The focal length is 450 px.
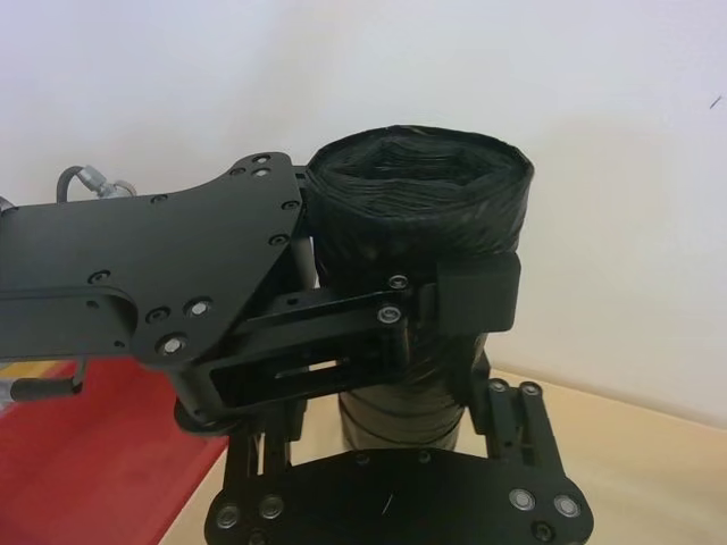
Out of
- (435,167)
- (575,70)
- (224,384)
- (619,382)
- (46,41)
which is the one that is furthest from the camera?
(46,41)

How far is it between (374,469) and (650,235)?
224mm

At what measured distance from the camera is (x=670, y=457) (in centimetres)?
30.7

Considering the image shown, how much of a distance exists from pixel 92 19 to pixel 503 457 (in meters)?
0.396

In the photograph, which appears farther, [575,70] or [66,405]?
[66,405]

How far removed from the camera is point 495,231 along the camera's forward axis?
105 millimetres

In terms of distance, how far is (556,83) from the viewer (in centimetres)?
22.7

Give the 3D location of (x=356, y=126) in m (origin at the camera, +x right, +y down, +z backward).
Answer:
(-0.006, -0.095, -0.291)

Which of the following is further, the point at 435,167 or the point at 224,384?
the point at 435,167

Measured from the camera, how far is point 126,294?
97 mm

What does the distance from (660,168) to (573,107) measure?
55 millimetres

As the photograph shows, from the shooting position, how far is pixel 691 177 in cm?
22.5

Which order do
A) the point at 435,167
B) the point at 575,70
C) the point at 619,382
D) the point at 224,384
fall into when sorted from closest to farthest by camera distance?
the point at 224,384 → the point at 435,167 → the point at 575,70 → the point at 619,382

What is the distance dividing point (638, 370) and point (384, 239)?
0.929 ft

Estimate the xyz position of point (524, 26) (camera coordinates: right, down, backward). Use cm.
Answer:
(7.8, -12.2, -21.9)

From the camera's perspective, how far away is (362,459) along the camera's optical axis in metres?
0.112

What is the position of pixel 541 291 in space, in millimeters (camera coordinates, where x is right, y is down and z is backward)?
(119, 13, -302)

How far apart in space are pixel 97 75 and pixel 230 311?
1.175ft

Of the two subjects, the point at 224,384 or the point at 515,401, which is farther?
the point at 515,401

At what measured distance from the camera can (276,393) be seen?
104 mm

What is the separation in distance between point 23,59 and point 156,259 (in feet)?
1.334

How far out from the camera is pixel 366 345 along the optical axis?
103mm

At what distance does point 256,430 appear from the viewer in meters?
0.133
